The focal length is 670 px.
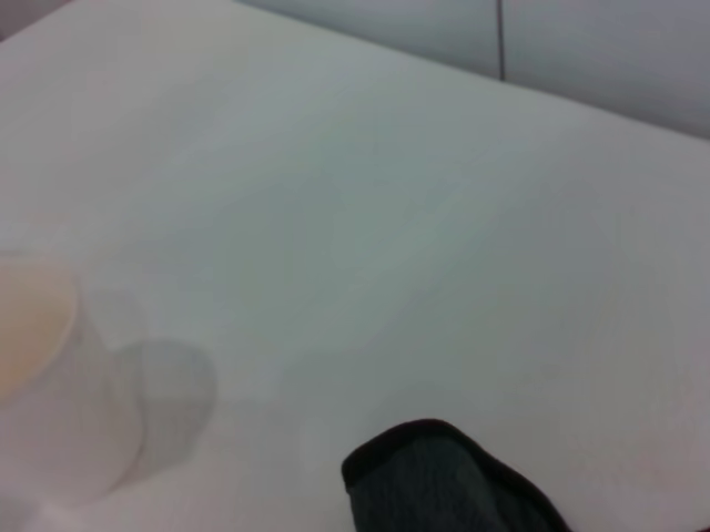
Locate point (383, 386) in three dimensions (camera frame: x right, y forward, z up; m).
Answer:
(0.009, 0.296, -0.052)

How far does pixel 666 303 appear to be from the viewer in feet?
0.97

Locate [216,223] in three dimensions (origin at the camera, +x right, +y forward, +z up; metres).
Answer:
(-0.085, 0.392, 0.026)

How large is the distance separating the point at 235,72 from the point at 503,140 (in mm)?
221

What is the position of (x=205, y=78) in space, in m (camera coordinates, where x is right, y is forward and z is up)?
(-0.117, 0.506, 0.142)

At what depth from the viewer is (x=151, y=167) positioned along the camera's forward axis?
44.2 cm

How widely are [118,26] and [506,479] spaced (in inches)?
20.81

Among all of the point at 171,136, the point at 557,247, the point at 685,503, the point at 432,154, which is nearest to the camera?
the point at 685,503

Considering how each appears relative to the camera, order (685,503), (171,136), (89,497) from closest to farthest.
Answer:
1. (685,503)
2. (89,497)
3. (171,136)

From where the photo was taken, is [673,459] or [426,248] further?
[426,248]

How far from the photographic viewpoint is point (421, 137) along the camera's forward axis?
0.41 metres

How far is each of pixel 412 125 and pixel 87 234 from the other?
0.685ft

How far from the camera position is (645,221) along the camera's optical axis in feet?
1.08

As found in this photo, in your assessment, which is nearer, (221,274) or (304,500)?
(304,500)

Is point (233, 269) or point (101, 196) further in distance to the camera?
point (101, 196)

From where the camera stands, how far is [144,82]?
1.704ft

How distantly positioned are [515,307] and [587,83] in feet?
0.55

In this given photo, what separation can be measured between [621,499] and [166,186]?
12.34 inches

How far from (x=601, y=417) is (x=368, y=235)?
0.15 meters

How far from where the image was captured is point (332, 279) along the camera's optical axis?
345mm

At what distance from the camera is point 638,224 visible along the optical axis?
1.078 feet

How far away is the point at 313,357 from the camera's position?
0.31 metres

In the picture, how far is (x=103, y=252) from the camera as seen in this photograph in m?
0.40
